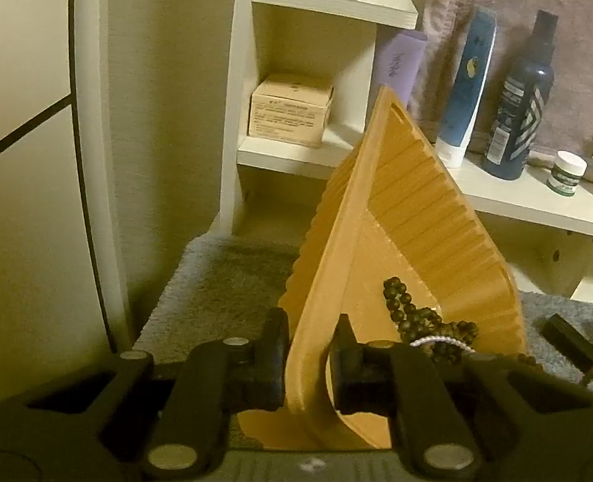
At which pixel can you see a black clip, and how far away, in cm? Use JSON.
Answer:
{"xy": [566, 344], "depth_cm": 35.4}

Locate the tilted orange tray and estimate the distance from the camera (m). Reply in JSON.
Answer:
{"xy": [412, 212], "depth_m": 0.351}

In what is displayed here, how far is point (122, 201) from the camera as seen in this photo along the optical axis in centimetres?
54.0

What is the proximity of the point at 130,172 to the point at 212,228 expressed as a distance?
0.159 m

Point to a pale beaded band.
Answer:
(436,338)

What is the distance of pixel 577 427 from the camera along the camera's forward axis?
0.201ft

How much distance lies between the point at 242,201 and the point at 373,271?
6.24 inches

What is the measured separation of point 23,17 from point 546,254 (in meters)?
0.547

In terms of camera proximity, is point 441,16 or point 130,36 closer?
point 441,16

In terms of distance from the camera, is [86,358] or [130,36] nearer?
[130,36]

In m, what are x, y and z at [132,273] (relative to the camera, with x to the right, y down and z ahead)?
(-0.222, 0.045, 0.610)

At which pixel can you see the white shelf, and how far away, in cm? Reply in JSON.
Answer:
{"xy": [575, 205], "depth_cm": 37.7}

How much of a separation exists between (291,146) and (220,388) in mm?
320

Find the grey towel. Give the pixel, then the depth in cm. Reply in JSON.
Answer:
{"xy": [222, 274], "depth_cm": 38.5}

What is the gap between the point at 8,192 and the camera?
0.342m

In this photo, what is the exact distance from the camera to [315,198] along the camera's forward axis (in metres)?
0.477

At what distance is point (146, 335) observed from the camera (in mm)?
330

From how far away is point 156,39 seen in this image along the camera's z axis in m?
0.421

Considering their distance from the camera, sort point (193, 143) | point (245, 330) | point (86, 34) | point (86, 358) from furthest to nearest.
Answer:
point (86, 358) → point (193, 143) → point (86, 34) → point (245, 330)

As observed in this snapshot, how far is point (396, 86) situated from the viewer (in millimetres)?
352

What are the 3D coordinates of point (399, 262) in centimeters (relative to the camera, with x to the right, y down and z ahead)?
(8.1, 1.7, 36.2)

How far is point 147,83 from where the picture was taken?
451mm
